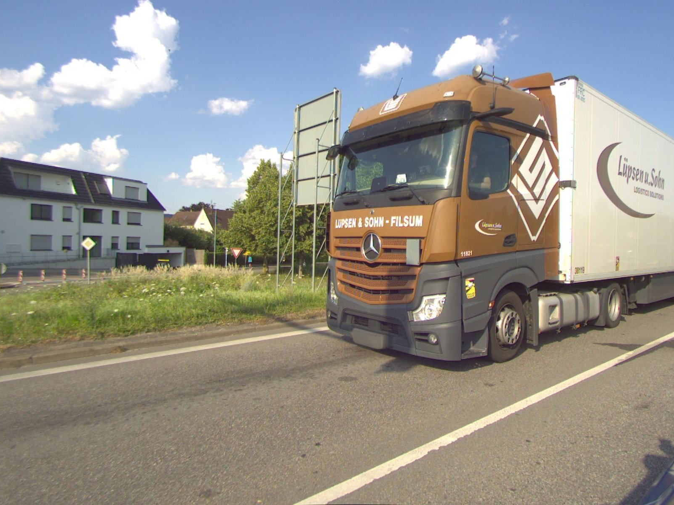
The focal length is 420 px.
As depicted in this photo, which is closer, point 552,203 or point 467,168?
point 467,168

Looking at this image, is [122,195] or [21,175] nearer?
[21,175]

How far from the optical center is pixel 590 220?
654cm

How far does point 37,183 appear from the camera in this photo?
44.4 m

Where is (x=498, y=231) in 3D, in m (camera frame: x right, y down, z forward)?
(1.98, -0.25, 5.03)

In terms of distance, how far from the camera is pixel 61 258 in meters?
44.4

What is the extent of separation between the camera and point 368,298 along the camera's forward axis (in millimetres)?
5518

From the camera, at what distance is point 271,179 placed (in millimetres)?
34974

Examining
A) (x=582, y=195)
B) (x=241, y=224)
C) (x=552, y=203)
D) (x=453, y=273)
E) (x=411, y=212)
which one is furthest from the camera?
(x=241, y=224)

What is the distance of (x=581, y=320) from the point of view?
266 inches

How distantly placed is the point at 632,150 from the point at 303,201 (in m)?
7.95

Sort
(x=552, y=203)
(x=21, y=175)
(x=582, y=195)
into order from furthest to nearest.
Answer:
(x=21, y=175) → (x=582, y=195) → (x=552, y=203)

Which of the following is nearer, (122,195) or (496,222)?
(496,222)

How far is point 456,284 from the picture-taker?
462 cm

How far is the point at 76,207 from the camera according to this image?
4555 centimetres

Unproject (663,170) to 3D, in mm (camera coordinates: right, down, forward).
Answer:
(7119, -1726, 8801)

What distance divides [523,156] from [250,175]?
37373 mm

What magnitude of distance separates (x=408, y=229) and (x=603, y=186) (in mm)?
4177

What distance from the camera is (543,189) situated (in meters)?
5.71

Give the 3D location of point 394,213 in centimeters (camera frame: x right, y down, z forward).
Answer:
(72, -46, 515)

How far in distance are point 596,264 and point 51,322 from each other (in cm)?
866

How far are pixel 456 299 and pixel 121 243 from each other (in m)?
53.4

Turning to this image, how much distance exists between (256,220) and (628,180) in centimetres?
2510
